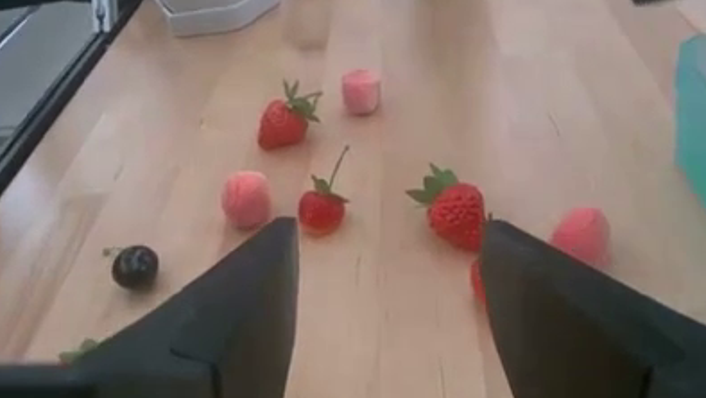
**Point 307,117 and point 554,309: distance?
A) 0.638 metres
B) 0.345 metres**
B

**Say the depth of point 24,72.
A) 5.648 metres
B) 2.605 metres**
B

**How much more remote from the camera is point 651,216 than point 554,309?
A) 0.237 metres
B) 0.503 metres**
A

